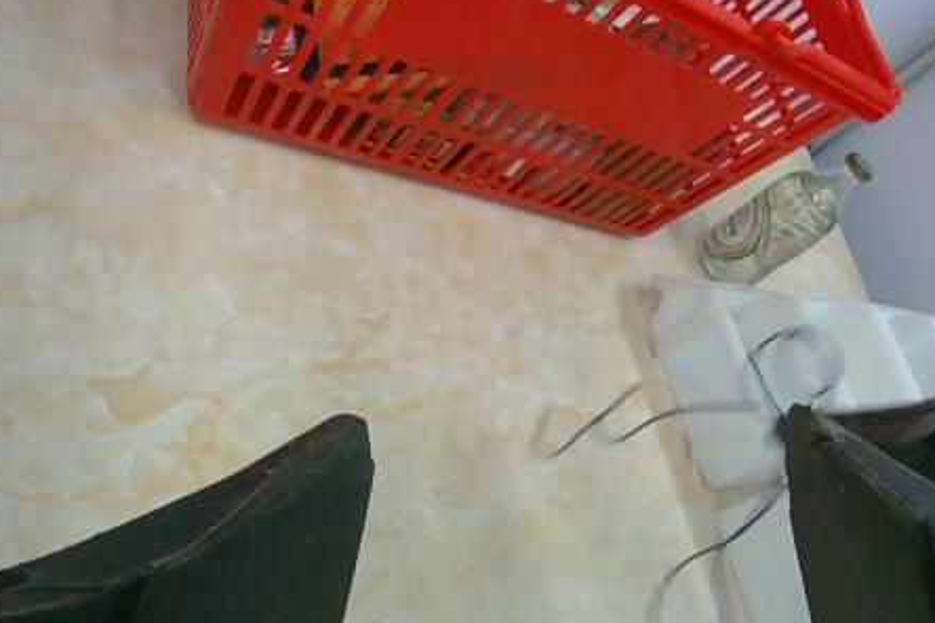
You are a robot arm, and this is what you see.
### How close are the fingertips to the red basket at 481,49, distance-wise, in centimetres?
~36.6 cm

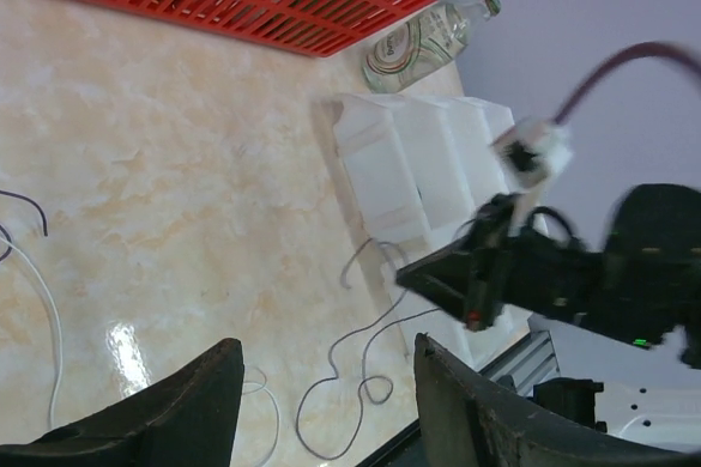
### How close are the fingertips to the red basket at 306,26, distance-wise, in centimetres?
~39.5 cm

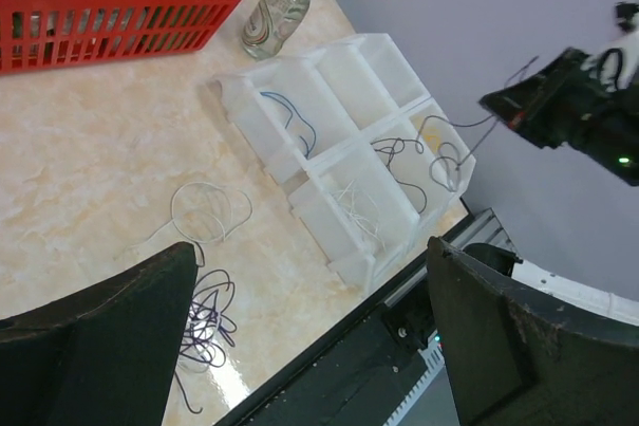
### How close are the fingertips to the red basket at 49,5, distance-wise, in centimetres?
~37.2 cm

